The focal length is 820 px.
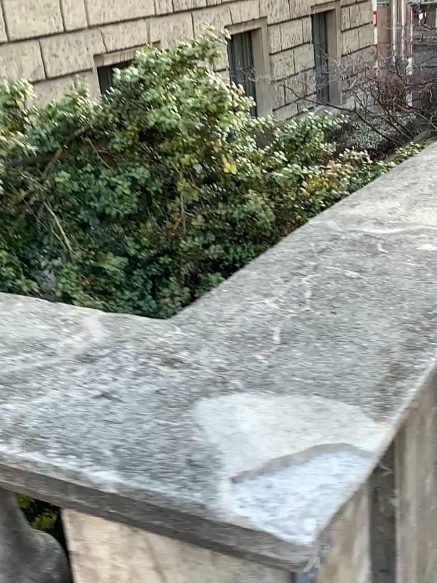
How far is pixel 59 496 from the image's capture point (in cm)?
104

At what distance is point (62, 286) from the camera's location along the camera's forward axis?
2.77 metres

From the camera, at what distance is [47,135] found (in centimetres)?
285

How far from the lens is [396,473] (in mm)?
1481

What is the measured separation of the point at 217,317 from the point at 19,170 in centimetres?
176

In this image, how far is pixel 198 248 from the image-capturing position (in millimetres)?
2851

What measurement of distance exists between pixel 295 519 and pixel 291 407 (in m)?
0.16

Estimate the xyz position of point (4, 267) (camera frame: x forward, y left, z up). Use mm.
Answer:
(2759, 708, 79)

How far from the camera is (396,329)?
115 cm

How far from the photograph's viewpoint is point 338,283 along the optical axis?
1320 mm

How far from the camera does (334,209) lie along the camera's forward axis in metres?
1.74

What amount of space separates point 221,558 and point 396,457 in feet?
1.81

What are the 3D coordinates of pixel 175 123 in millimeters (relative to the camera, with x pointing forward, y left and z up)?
(2654, 137, 536)

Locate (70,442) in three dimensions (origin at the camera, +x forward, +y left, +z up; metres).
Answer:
(0.95, 0.17, -0.17)

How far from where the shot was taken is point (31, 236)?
9.35 ft

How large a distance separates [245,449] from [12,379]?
37 centimetres
